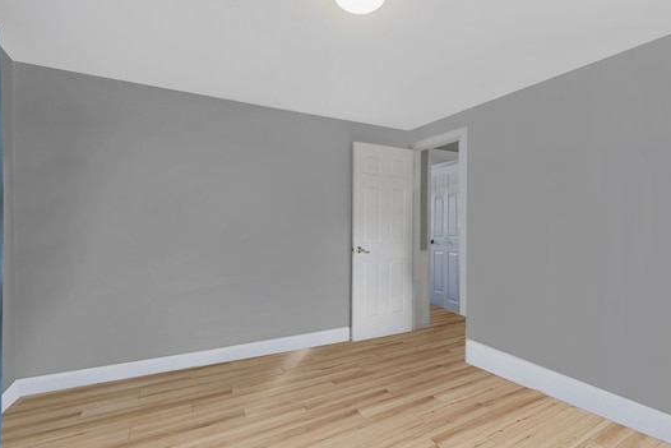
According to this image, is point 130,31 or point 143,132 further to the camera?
point 143,132

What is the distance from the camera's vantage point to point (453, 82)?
2.67 meters

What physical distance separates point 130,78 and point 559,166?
3415mm

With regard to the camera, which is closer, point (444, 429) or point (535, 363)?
point (444, 429)

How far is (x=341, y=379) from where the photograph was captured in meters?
2.70

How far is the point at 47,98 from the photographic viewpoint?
2.62 metres

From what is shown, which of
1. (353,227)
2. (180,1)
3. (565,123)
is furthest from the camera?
(353,227)

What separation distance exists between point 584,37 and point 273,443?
3.06m

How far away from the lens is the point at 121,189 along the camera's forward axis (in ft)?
9.20

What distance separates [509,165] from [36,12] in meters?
3.32

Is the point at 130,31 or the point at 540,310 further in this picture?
the point at 540,310

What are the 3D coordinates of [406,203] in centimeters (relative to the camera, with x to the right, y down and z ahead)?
(86, -24, 393)

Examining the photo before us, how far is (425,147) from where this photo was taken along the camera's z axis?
12.6 feet

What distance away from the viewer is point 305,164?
349 centimetres

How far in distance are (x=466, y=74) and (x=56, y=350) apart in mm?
3733

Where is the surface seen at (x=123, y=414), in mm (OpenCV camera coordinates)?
(-1391, 1257, 2254)

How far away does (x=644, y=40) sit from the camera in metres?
2.00

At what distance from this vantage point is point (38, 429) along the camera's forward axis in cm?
210

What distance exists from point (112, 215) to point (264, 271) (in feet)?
4.33

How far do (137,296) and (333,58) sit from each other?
2.43m

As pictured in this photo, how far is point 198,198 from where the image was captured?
3045 mm

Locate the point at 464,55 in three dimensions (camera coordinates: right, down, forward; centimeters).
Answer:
(89, -115, 226)

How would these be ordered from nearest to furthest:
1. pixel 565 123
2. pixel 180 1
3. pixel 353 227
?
pixel 180 1
pixel 565 123
pixel 353 227
